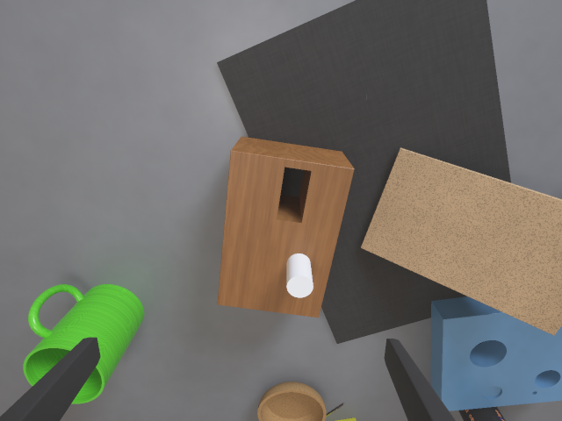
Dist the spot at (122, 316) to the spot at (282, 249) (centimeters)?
25
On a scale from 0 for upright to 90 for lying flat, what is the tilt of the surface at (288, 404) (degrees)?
90
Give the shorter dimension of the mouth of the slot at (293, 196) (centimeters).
3
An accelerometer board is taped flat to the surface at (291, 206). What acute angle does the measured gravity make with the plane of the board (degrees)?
0
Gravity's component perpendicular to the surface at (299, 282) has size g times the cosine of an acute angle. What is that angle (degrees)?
0
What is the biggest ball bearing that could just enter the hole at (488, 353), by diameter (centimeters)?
5
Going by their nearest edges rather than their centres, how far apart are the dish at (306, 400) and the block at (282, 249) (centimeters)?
19
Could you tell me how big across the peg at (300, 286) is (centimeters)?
3
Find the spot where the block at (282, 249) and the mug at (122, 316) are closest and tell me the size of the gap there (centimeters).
15
